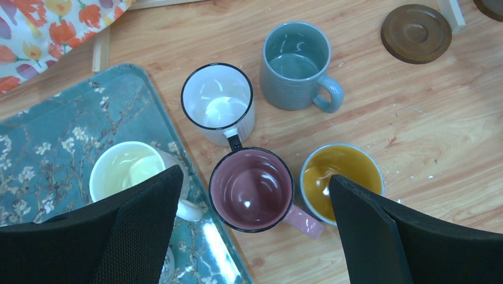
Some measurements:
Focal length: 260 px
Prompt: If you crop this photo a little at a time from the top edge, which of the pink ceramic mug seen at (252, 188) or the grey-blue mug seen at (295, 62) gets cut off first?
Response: the grey-blue mug

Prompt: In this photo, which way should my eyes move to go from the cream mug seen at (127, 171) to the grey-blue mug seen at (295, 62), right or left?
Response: right

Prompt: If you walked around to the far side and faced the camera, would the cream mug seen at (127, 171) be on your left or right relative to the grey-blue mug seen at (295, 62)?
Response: right

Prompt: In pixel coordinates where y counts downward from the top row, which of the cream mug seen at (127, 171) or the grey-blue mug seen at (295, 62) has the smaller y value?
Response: the grey-blue mug

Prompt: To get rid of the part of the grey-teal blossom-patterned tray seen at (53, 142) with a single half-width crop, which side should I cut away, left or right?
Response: left

